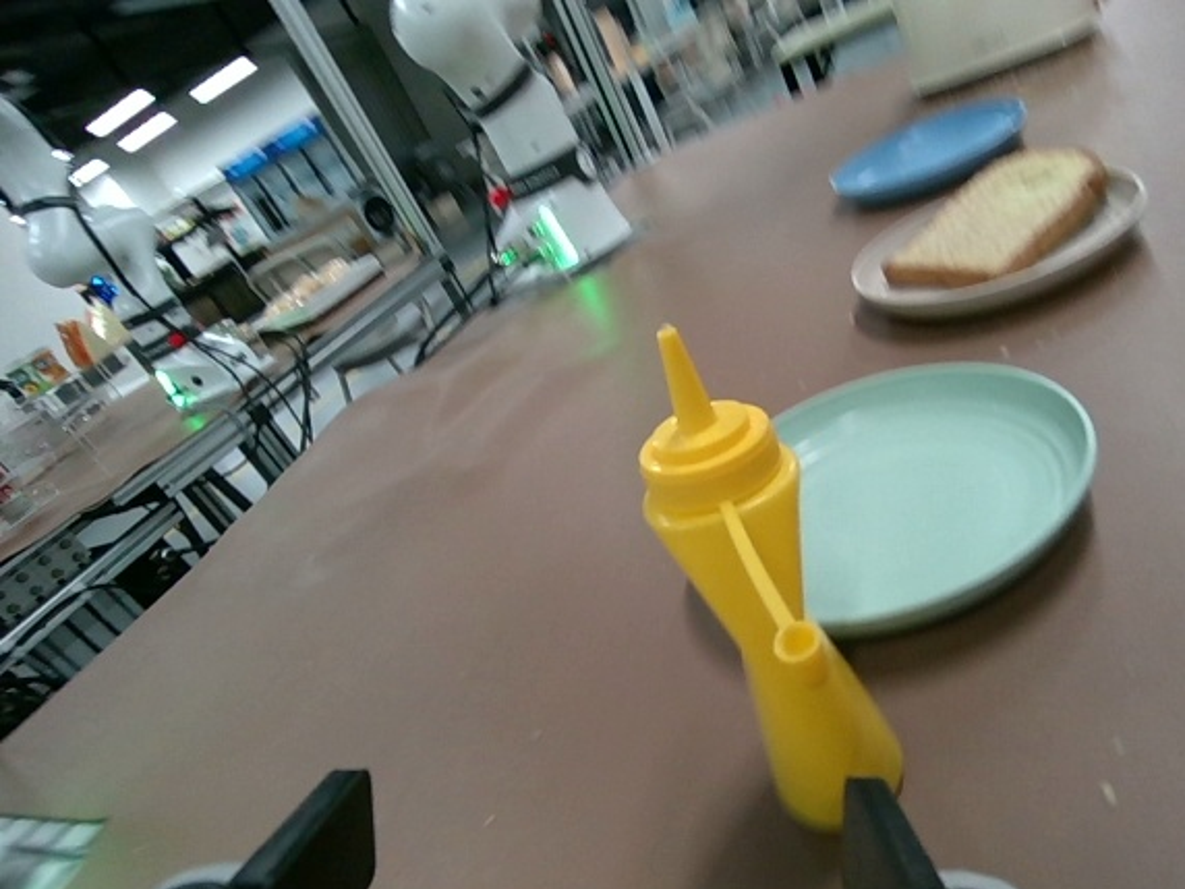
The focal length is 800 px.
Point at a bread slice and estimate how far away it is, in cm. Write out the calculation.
Position in the image: (1005, 218)
Edges: (922, 285), (1089, 153)
Size in pixels = sqrt((1089 - 922)^2 + (285 - 153)^2) = 213 px
Physical size ≈ 14.9 cm
Depth = focal length * physical size / size in pixels = 800 * 14.9 / 213 = 56.0 cm
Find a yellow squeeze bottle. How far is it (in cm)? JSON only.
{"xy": [715, 465], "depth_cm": 20.6}
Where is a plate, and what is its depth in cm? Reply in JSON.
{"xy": [945, 471], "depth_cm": 40.3}
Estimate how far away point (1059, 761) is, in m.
0.26
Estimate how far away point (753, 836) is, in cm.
28.5
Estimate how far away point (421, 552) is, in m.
0.60
